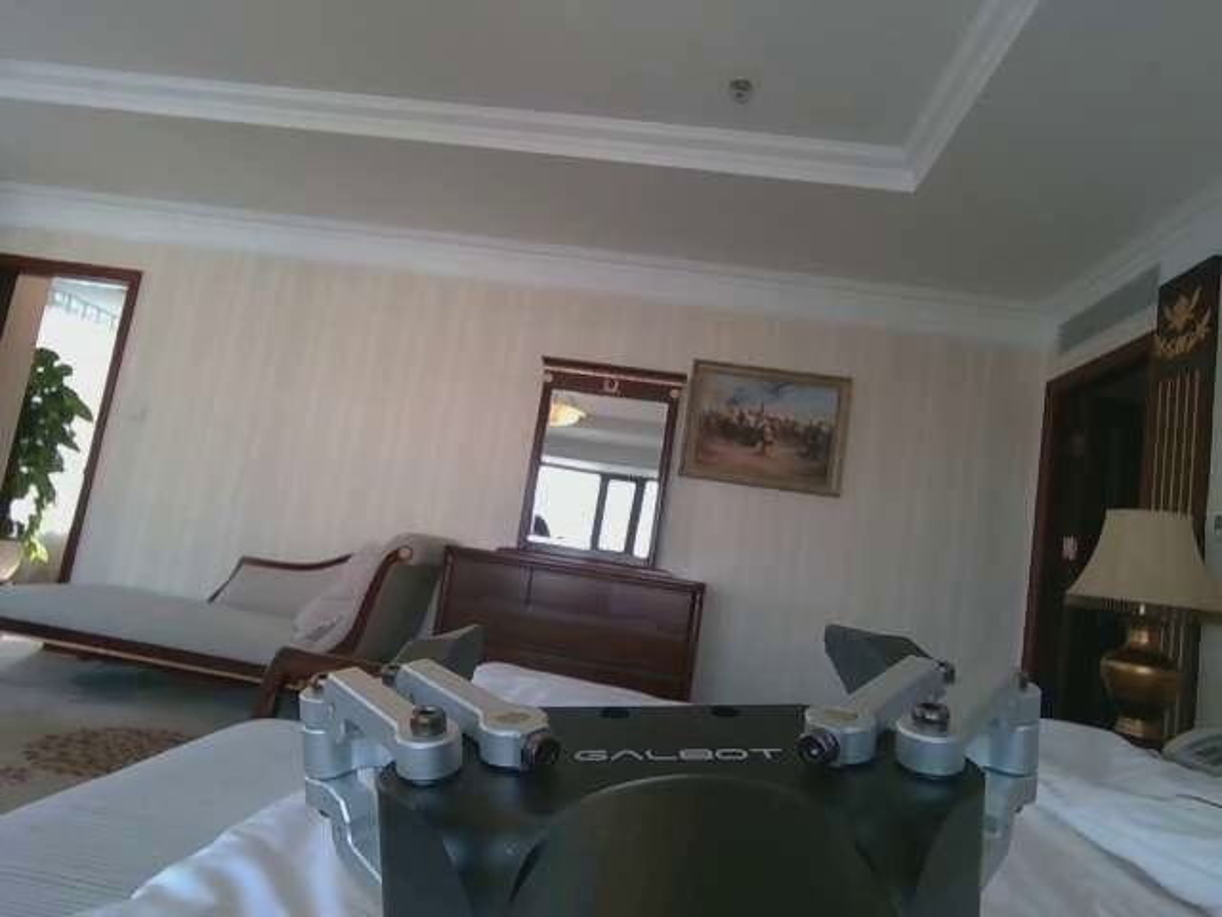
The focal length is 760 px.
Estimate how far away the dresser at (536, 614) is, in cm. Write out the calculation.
Actual span ≈ 112.4 cm
Opposite edges: (440, 600), (696, 639)
Span in the image = √((696 - 440)² + (639 - 600)²) = 259 px
Depth = focal length × actual span / span in the image = 760 × 112.4 / 259 = 329.8 cm
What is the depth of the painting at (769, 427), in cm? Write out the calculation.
Actual span ≈ 78.3 cm
Opposite edges: (687, 418), (845, 437)
Span in the image = √((845 - 687)² + (437 - 418)²) = 159 px
Depth = focal length × actual span / span in the image = 760 × 78.3 / 159 = 374.3 cm
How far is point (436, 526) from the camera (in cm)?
380.1
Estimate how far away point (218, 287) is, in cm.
405.5
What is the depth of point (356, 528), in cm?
383.2
